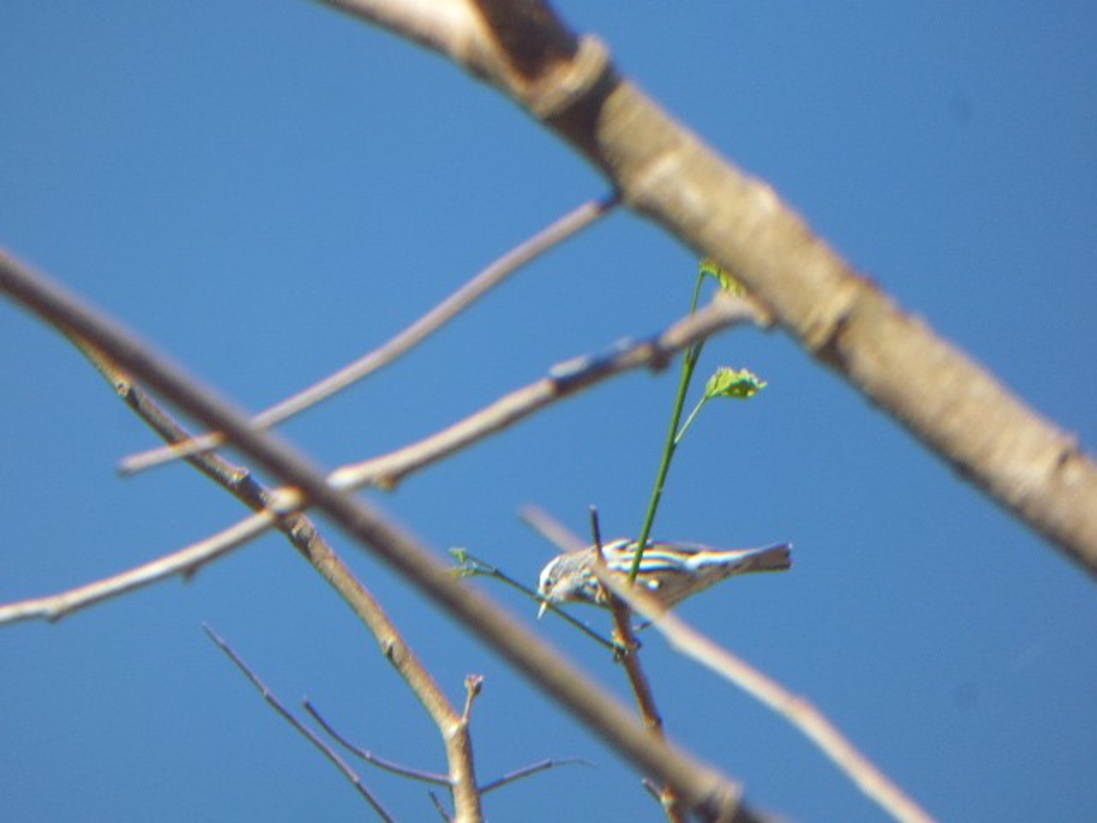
I'd like the real length of the thin twig @ (398, 340), please. ~9.4 inches
From where this photo was taken, how far away is the thin twig @ (398, 340)? ~33.9 inches
Let's figure out how wide the thin twig @ (398, 340) is. ~0.3 inches
